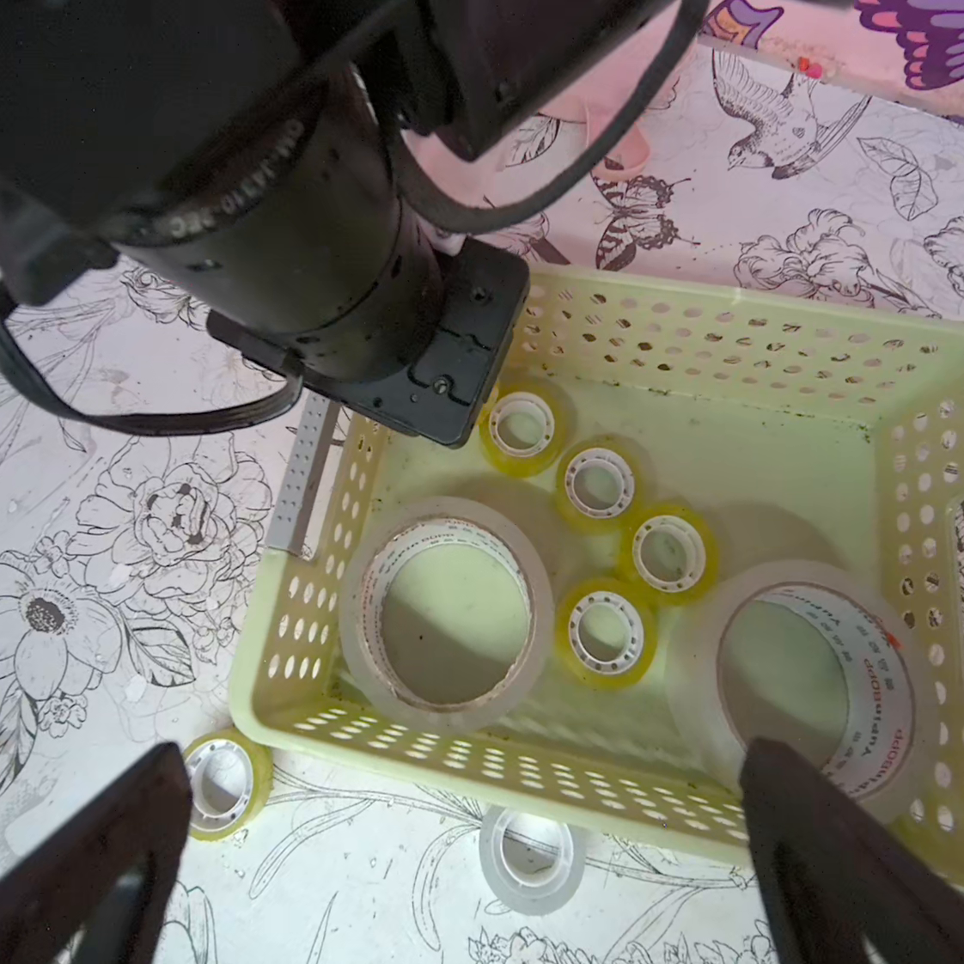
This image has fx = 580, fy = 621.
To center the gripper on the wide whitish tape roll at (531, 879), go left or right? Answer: Right.
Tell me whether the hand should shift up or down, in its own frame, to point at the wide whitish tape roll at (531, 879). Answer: Down.
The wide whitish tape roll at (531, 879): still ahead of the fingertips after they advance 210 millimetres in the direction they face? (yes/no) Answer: No.
